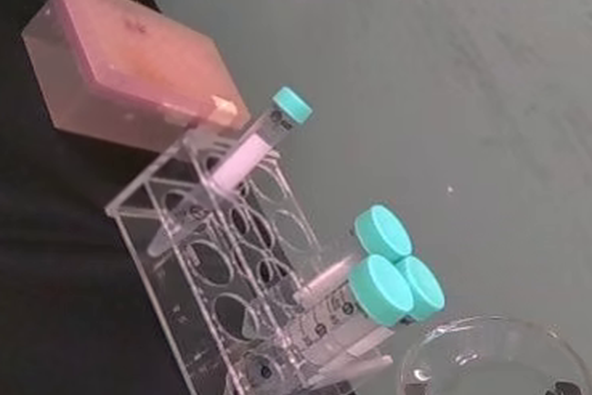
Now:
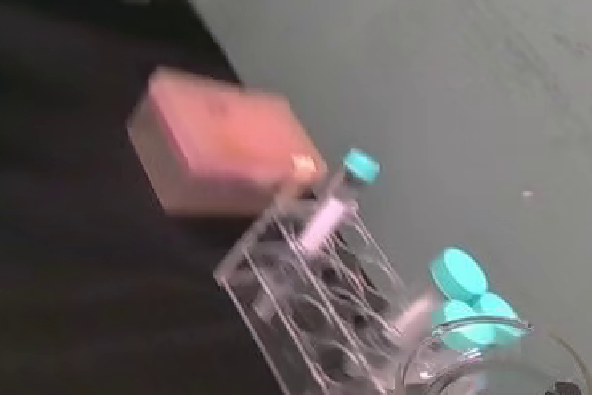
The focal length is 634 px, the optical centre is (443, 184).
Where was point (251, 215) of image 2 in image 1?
[157, 151]
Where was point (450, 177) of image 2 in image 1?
[372, 164]
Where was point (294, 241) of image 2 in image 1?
[206, 176]
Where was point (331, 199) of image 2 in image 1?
[253, 136]
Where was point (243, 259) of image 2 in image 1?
[142, 191]
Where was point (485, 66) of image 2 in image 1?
[423, 55]
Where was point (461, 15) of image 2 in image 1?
[405, 0]
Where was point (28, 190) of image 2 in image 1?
out of view
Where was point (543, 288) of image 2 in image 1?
[454, 287]
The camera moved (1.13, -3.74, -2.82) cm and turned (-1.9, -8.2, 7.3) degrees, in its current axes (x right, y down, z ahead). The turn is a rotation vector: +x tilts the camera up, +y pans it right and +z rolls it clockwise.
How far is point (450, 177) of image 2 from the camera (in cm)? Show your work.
Same point in image 1: (372, 164)
Lens distortion: small
Corrected for the turn = (372, 164) rotated by (1.9, 8.2, -7.3) degrees = (459, 147)
Disparity in y = 147 - 177 = -30 px
Pixels from centre = 147 - 184 = -37 px
Depth = (focal length * move down - pixels from centre * move ahead) / disparity = (634 * (-3.74) - (-37) * (-2.82)) / (-30) = (-2371.16 - 104.34) / (-30) = -2475.5 / (-30) = 82.5 cm
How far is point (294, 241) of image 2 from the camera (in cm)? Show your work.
Same point in image 1: (206, 176)
Lens distortion: small
Corrected for the turn = (206, 176) rotated by (1.9, 8.2, -7.3) degrees = (304, 179)
Disparity in y = 179 - 241 = -62 px
Pixels from centre = 179 - 184 = -5 px
Depth = (focal length * move down - pixels from centre * move ahead) / disparity = (634 * (-3.74) - (-5) * (-2.82)) / (-62) = (-2371.16 - 14.1) / (-62) = -2385.26 / (-62) = 38.5 cm
